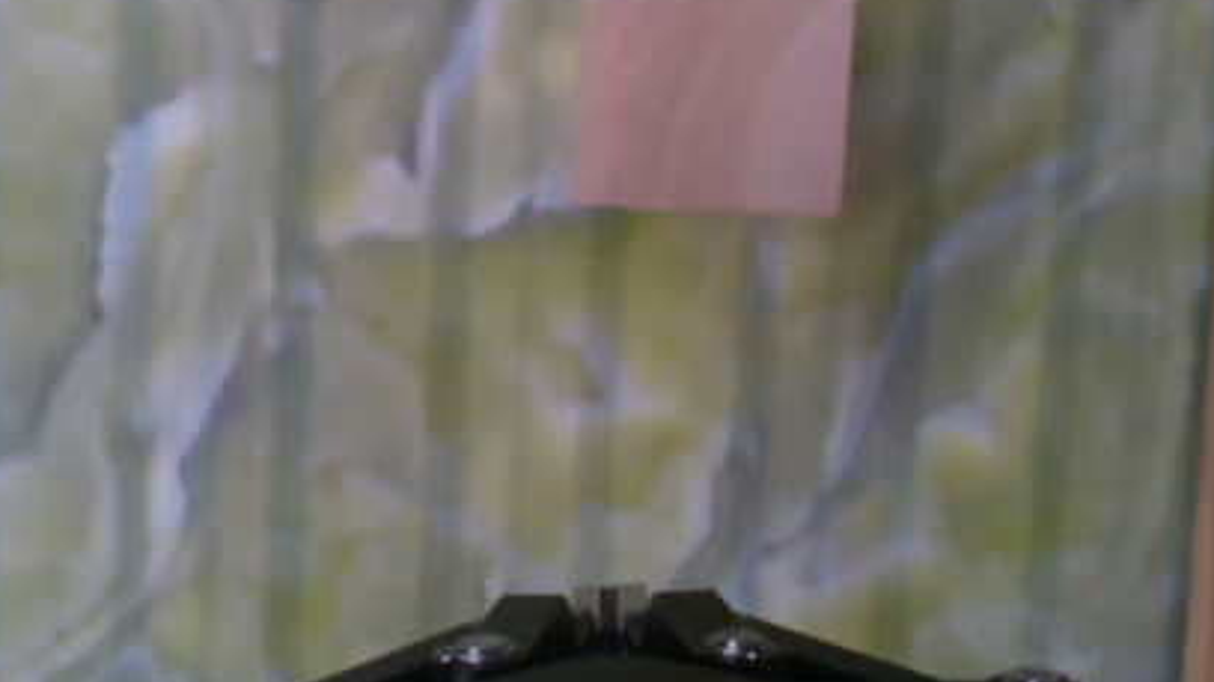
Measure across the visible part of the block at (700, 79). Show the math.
Physical span ≈ 4.8 cm
Endpoints: (581, 71), (849, 89)
Span in the image = √((849 - 581)² + (89 - 71)²) = 269 px
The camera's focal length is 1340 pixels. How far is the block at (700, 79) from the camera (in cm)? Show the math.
Depth = focal length × physical span / span in the image = 1340 × 4.8 / 269 = 23.9 cm
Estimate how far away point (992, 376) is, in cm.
35.2
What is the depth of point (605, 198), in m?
0.245
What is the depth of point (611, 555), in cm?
35.6
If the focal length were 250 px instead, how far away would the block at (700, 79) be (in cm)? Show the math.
Depth = focal length × physical span / span in the image = 250 × 4.8 / 269 = 4.5 cm
